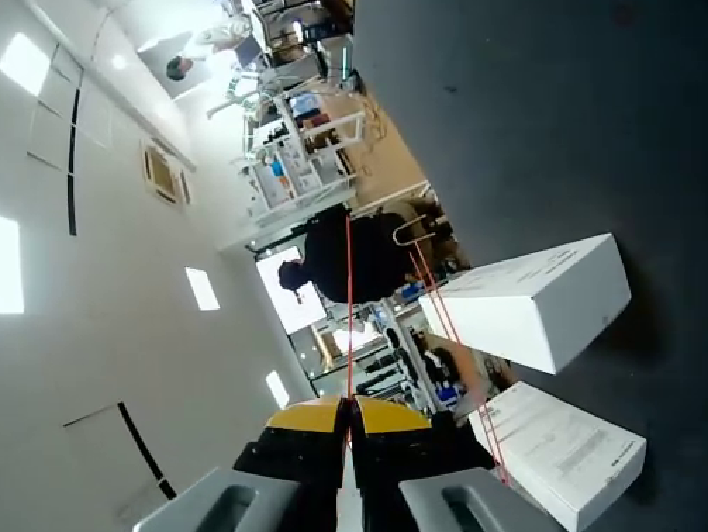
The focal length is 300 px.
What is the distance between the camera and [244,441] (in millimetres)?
2731

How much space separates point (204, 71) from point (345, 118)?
394.1 centimetres

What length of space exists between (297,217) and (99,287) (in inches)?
143.16

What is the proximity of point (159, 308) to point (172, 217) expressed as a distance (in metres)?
1.53

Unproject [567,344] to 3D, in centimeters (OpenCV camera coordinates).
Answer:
(14.7, 5.3, 16.0)

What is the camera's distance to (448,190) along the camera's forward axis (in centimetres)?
42.8

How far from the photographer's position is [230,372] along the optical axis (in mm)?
3305

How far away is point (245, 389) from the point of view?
11.407 ft

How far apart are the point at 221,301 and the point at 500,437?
4.26m

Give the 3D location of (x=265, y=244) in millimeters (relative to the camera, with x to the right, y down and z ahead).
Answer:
(-1819, -451, 5906)

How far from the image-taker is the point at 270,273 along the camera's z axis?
86.96 inches

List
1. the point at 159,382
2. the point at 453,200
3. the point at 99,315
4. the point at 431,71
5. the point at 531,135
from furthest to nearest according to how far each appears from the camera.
the point at 159,382, the point at 99,315, the point at 453,200, the point at 431,71, the point at 531,135

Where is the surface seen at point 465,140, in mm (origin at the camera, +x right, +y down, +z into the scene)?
(137, -155, 323)

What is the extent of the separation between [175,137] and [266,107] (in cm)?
306.3

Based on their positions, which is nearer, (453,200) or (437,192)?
(453,200)

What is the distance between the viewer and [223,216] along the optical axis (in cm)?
466.7

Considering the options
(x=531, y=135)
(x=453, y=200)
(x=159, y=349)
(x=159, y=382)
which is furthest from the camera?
(x=159, y=349)

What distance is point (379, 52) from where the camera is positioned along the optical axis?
390mm

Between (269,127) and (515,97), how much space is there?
549.9 cm

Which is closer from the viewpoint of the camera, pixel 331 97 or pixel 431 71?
pixel 431 71

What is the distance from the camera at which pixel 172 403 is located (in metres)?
1.95

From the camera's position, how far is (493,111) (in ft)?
0.82
